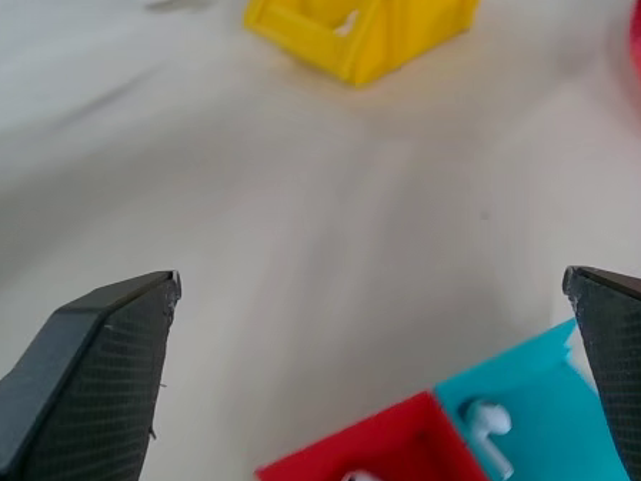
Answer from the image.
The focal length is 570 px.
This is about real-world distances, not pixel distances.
what is distance between the spot at (156,67) and the spot at (317,276)
Roughly is fine. Answer in a sentence.
Answer: The distance of the spot at (156,67) from the spot at (317,276) is about 263 mm.
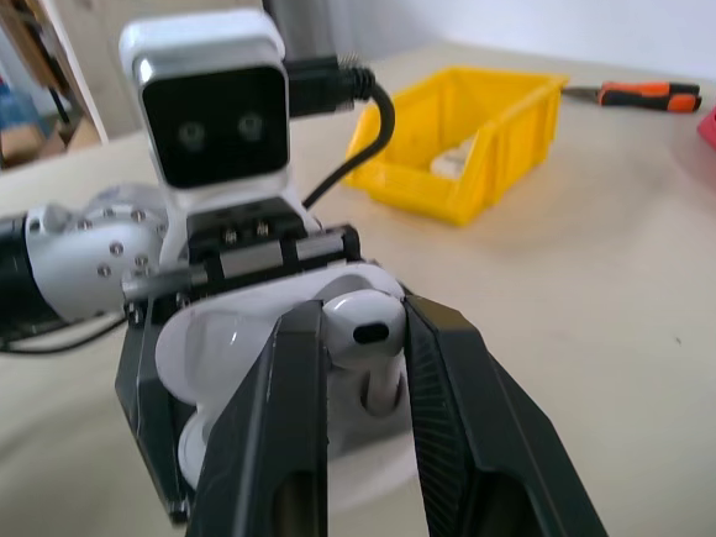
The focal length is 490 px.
what is distance between the spot at (258,136) and the spot at (22,452)
Roughly is fine. Answer in a sentence.
Answer: The distance of the spot at (258,136) from the spot at (22,452) is about 226 mm.
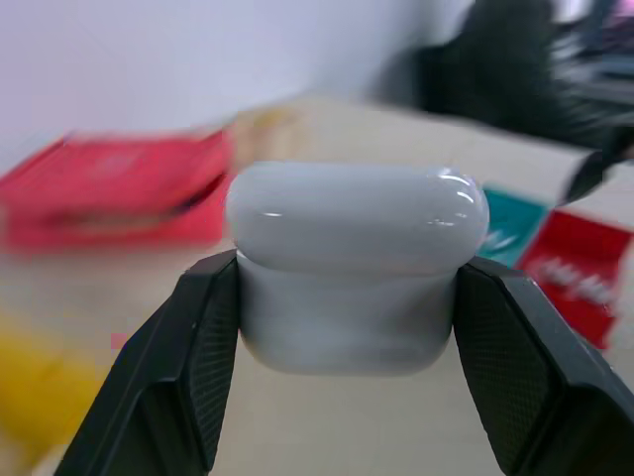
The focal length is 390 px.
what is distance between the spot at (408,370) and the spot at (35,187)
Roughly is fine. Answer in a sentence.
Answer: The distance of the spot at (408,370) from the spot at (35,187) is about 449 mm.
